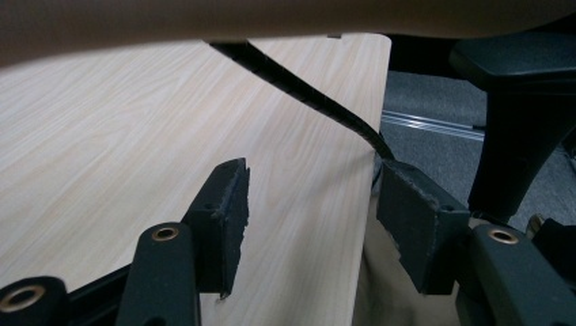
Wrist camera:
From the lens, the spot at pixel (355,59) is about 15.2 inches away.
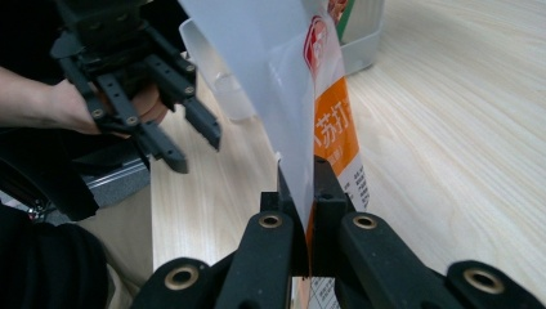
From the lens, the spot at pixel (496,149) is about 10.0 inches away.
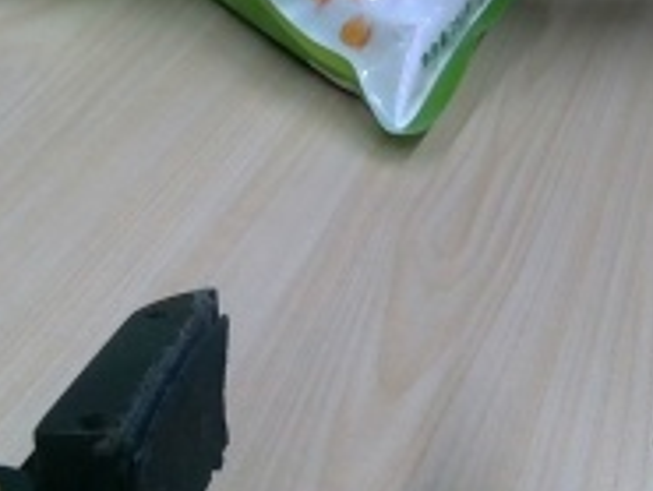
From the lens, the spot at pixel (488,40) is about 12.1 inches away.
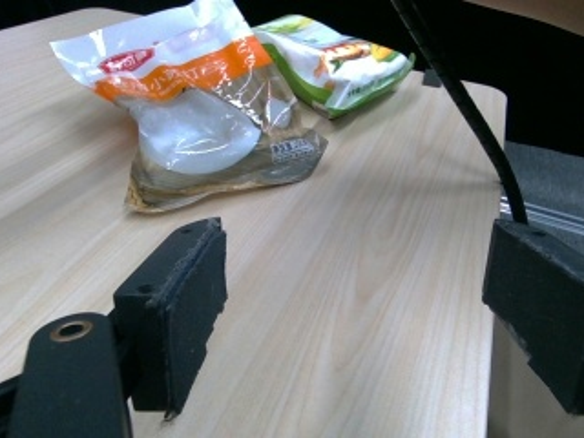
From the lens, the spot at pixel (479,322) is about 8.0 inches away.
